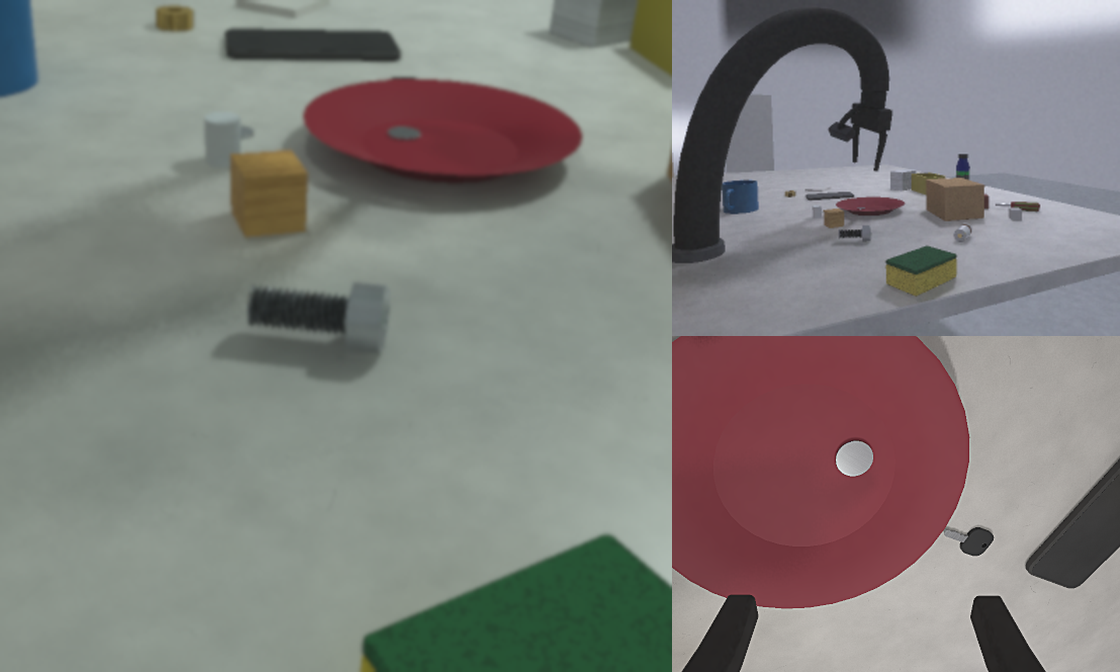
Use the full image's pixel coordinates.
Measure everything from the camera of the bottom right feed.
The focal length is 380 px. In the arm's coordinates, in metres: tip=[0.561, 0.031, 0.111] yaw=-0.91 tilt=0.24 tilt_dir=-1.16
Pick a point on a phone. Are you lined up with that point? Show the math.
Phone: pixel (1115, 506)
Going straight down, the gripper lands at: (816, 453)
Error right in the image ≈ 0.225 m
Error up in the image ≈ -0.066 m
Image right, in the arm's axes = (cos(yaw), sin(yaw)) = (cos(-0.91), sin(-0.91)) = (0.614, -0.790)
Image up, in the arm's axes = (-sin(yaw), cos(yaw)) = (0.790, 0.614)
Move = error right × image right + error up × image up = 0.225 × (0.614, -0.790) + (-0.066) × (0.790, 0.614) = (0.086, -0.218) m
Goal = tip + move = (0.561, 0.031) + (0.086, -0.218) = (0.647, -0.187) m
Distance to move = √(0.086² + (-0.218)²) = 0.234 m
Lined up (within 0.02 m)? 0.234 ≥ 0.02, so no
